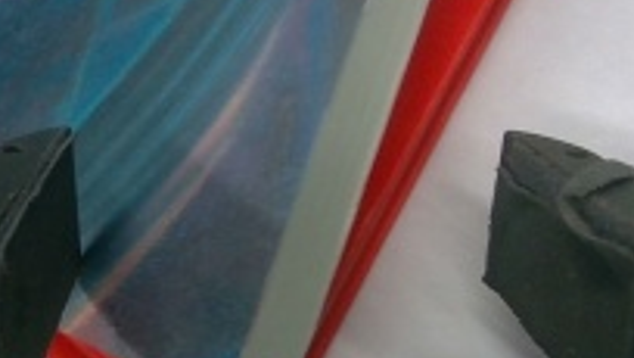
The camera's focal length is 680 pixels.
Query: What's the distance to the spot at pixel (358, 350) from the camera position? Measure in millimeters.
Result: Roughly 126 mm from the viewpoint.
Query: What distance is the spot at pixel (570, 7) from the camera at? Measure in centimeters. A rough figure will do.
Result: 14 cm, roughly.
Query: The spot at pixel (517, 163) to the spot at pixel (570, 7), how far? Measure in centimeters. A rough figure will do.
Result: Around 6 cm, point to point.
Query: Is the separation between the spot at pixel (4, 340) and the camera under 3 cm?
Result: No.
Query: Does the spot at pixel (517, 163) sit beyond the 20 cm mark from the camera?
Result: No.
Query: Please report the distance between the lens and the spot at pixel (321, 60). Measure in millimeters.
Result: Approximately 101 mm.
